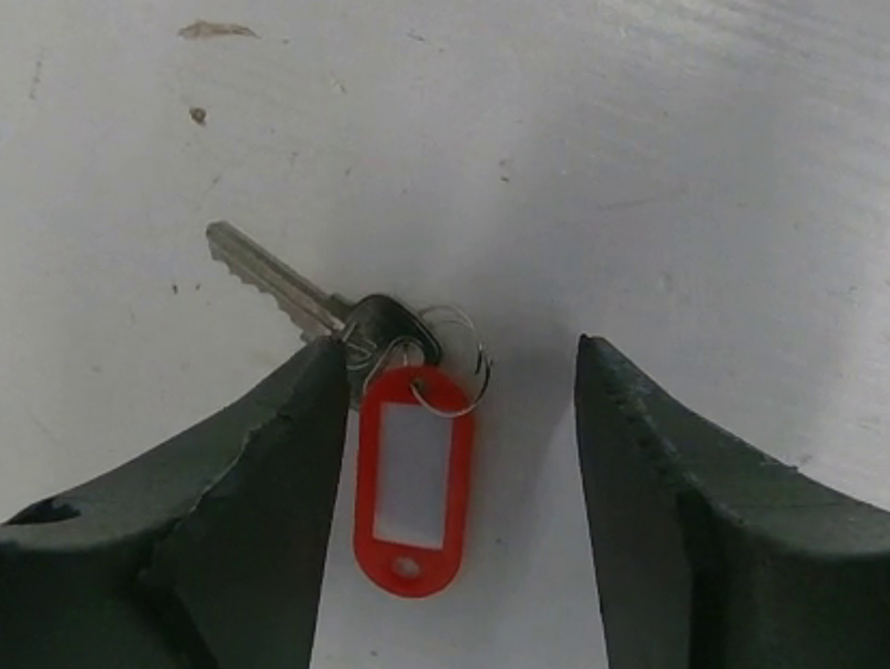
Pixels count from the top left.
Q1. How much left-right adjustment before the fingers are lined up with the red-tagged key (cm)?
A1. The sideways correction needed to align the end effector with the red-tagged key is 1.0 cm left.

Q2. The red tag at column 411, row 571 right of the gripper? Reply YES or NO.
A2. NO

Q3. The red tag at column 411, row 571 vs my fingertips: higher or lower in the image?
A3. In the image, the red tag at column 411, row 571 appears lower than the fingertips.

